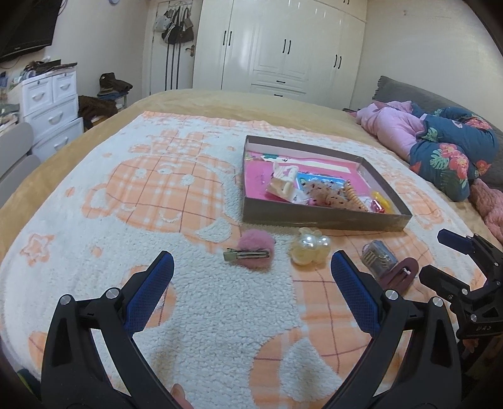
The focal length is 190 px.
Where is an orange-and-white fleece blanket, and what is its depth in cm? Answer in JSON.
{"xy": [157, 195], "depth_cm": 25.9}
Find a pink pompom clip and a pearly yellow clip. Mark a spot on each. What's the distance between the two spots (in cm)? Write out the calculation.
Pink pompom clip: at (253, 253), depth ≈ 18.2 cm
Pearly yellow clip: at (310, 250), depth ≈ 19.0 cm
Difference across the image ≈ 5.9 cm
Depth difference = 19.0 − 18.2 = 0.8 cm
Total distance = √(difference across the image² + depth difference²) = √(5.9² + 0.8²) = 6.0 cm
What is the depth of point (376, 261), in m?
0.194
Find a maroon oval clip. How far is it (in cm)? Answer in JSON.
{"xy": [402, 273], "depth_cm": 17.9}
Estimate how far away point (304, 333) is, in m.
0.135
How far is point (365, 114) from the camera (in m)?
1.088
